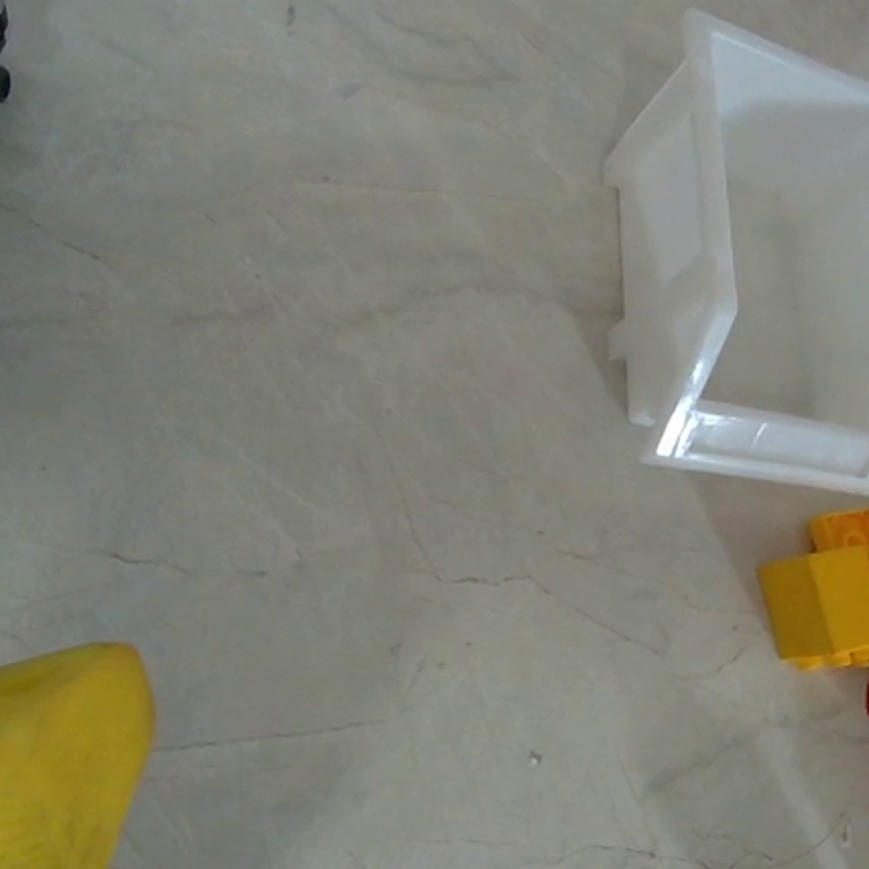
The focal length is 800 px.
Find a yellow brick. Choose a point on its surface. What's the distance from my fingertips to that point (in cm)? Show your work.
Where the fingertips would meet: at (548, 685), depth: about 9.3 cm
Yellow brick: at (823, 595), depth: about 30.7 cm
Forward = object depth - fingertip depth = 30.7 - 9.3 = 21.4 cm
Right of the fingertips: about 10.8 cm
Down from the fingertips: about 4.7 cm
Straight-line distance = sqrt(forward^2 + right^2 + down^2) = sqrt(21.4^2 + 10.8^2 + 4.7^2) = 24.4 cm
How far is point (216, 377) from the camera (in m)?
0.268
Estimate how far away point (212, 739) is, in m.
0.231
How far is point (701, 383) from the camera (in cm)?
28.6
